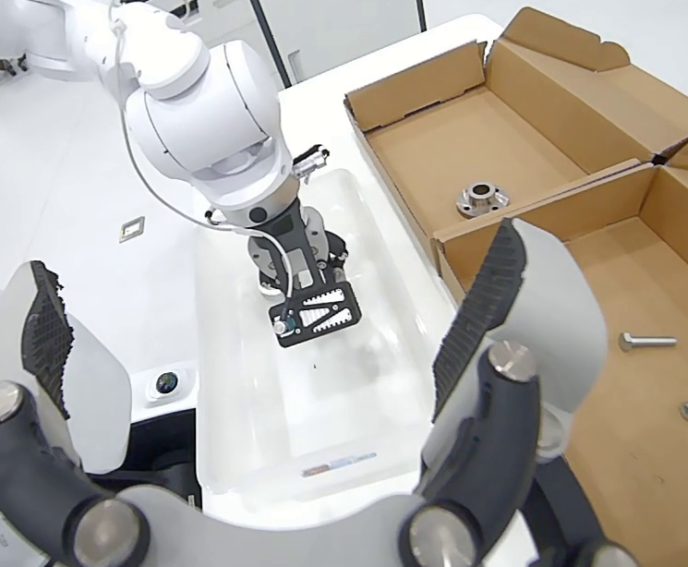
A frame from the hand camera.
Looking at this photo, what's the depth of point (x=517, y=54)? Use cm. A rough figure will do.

59

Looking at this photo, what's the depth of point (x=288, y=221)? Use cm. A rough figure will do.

36

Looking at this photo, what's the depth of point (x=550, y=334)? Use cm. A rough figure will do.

8

